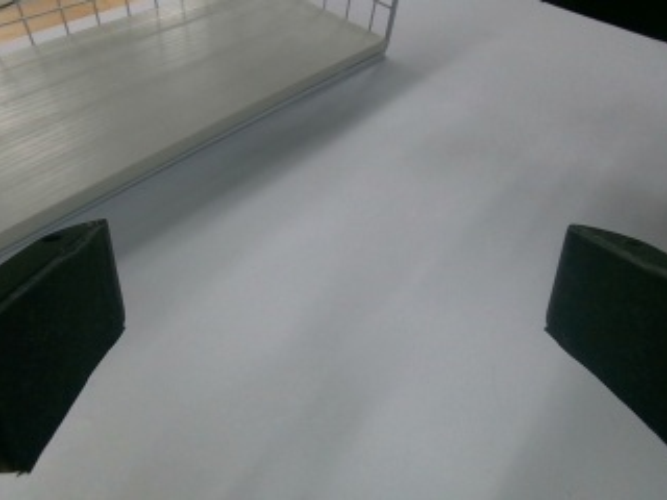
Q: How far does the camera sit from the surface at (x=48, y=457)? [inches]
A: 6.2 inches.
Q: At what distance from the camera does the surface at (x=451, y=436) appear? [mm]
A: 184 millimeters.
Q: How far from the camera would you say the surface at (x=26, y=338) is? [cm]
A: 6.2 centimeters.
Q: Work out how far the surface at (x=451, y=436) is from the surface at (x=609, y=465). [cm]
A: 6.3 centimeters.
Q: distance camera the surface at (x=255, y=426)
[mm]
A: 175 millimeters.
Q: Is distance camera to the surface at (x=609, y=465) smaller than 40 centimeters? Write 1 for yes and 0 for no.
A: 1
